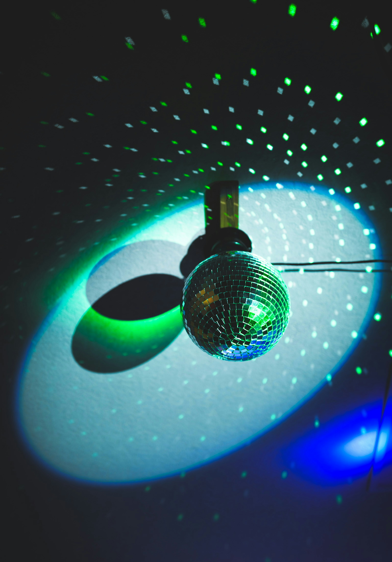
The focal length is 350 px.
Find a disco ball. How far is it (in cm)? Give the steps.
Location: (235, 306)
Endpoints: (208, 258), (262, 354)
Apparent span = sqrt((262 - 208)^2 + (354 - 258)^2) = 110 px
Actual span ≈ 20.0 cm
Distance from the camera = focal length * actual span / apparent span = 350 * 20.0 / 110 = 63.6 cm
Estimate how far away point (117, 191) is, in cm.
90.2
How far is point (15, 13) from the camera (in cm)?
67.9
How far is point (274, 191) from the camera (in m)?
0.908
